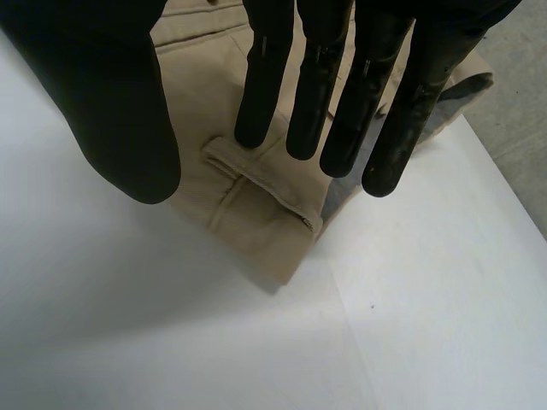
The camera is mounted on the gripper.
How long would a straight line from the spot at [498, 206] to the spot at [546, 304] be? (Unit: m) Digits only. -> 0.150
Find the distance between the spot at [542, 148] and the spot at [537, 253]. (Unit: m) Digits only. -> 0.182
Can you tell if the spot at [488, 278] is closer to the camera than the spot at [542, 148]? -> Yes.
What distance is the spot at [537, 253] from the camera at? (Unit: m) Digits only. -> 0.496
is the spot at [537, 158] closer than 0.3 metres to the camera -> No.
depth from camera for the spot at [504, 311]
(Unit: m) Digits only. -> 0.381
What is the distance between the camera and the spot at [546, 304]? (Unit: m) Digits only. -> 0.432
